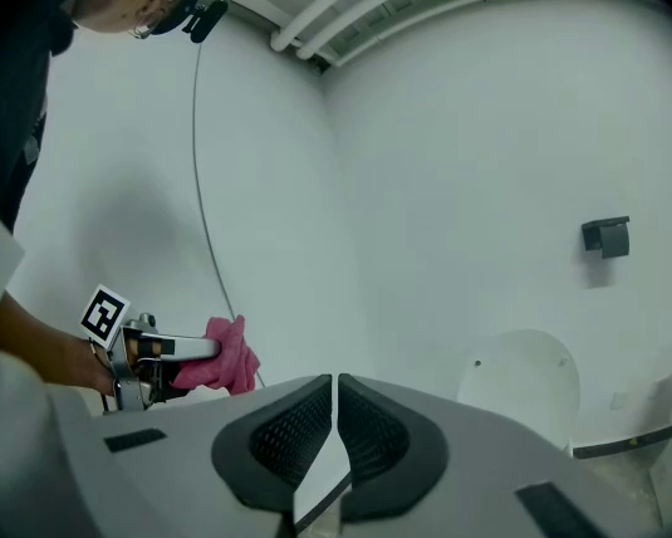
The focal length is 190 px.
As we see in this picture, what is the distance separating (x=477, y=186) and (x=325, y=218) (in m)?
0.64

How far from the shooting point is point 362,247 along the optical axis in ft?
3.15

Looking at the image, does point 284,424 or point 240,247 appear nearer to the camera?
point 284,424

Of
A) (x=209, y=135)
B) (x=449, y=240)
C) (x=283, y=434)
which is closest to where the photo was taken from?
(x=283, y=434)

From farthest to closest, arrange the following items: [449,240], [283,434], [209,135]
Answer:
[449,240]
[209,135]
[283,434]

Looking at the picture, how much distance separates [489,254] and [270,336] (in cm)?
85.1

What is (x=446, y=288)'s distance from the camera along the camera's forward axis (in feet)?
2.45

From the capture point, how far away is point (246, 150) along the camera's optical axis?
0.58 metres

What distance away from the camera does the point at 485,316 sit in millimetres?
655

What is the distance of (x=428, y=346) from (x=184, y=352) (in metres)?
0.94

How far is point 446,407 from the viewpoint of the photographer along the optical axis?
0.06 metres

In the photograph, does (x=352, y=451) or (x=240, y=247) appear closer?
(x=352, y=451)

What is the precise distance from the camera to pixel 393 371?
3.072 feet

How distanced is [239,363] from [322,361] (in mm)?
512

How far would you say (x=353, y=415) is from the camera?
0.08 meters

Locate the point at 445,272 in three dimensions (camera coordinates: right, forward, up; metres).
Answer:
(0.465, 0.743, -0.008)

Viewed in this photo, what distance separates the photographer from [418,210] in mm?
778

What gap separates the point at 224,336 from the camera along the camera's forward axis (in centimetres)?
22.7

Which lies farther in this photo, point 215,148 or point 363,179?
point 363,179

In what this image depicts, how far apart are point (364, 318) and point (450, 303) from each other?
1.362 feet

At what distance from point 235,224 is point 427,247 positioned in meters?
0.74

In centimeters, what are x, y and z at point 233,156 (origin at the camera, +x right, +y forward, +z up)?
(-33.8, 54.3, 37.6)

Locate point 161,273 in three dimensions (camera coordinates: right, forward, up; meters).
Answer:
(-0.414, 0.359, -0.002)
